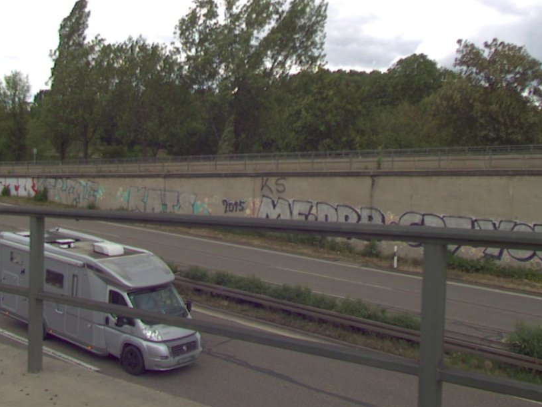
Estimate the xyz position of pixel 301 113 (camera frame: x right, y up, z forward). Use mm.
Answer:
(2175, 6503, 49668)

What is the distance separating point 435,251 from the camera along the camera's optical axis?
35.5m

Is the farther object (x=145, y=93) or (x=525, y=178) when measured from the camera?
(x=145, y=93)

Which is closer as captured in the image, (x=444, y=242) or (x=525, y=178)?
(x=525, y=178)

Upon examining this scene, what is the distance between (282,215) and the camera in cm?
4085

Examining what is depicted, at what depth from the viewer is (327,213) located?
39.0m

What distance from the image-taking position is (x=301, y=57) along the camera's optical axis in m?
65.2

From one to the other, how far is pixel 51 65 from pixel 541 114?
150 feet

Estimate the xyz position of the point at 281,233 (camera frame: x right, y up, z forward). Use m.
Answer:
(0.55, -1.75, 40.94)

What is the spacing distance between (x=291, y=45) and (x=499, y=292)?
38418mm

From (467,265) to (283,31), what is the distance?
31.7 meters

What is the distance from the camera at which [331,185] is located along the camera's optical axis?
38.8 meters

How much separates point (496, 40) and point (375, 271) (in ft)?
61.7

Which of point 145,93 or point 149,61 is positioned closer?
point 145,93

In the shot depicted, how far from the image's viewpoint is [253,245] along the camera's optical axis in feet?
130

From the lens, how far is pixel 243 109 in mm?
66118

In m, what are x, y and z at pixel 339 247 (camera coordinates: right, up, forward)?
(3.72, -2.34, 38.32)

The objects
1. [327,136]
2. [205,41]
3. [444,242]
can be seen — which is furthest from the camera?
[205,41]

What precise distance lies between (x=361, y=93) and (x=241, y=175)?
13945 millimetres

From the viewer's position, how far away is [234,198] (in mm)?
42987

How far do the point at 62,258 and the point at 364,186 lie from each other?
2201cm

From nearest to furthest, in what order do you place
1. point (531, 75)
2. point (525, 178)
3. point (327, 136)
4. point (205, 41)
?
point (525, 178) < point (531, 75) < point (327, 136) < point (205, 41)

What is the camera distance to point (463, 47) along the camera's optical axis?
144 feet
